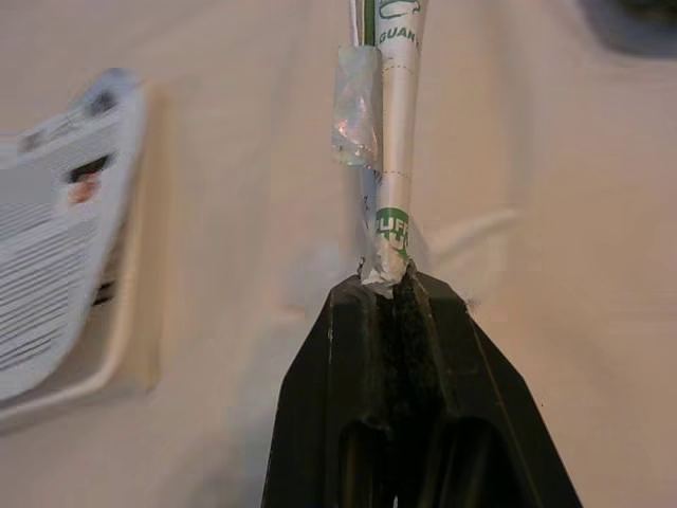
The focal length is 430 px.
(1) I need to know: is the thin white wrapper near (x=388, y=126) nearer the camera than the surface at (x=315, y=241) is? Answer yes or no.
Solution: Yes
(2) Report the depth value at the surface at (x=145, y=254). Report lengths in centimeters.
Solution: The surface at (x=145, y=254) sits about 20.1 centimeters away.
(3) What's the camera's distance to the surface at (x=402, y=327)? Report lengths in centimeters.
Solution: The depth is 7.3 centimeters.
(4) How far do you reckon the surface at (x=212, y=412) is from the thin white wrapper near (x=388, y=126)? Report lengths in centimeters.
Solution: Roughly 12.3 centimeters in a straight line.
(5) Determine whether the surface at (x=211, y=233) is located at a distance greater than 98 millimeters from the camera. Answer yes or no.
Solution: Yes
